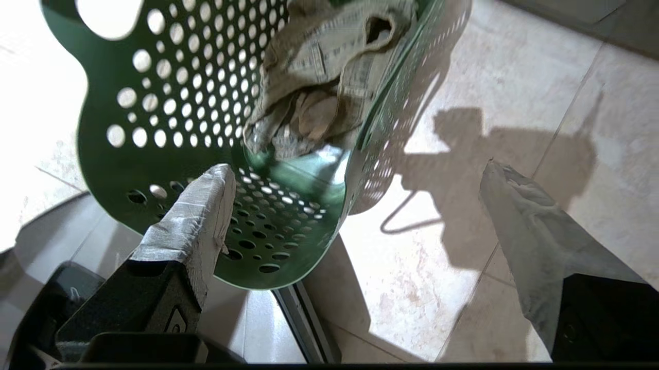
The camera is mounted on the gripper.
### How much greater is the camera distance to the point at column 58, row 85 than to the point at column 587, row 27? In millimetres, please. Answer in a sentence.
The point at column 58, row 85 is 226 millimetres farther back.

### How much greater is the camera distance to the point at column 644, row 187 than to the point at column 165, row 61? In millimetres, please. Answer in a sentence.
The point at column 644, row 187 is 131 millimetres farther back.

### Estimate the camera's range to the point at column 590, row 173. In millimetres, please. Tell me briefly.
About 517 millimetres.

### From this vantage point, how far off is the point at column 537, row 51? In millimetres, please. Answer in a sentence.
The camera is 520 millimetres from the point at column 537, row 51.

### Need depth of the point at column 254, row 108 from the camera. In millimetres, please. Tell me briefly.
Somewhere near 575 millimetres.

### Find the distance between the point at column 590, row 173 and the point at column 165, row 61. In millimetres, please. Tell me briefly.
Around 628 millimetres, point to point.

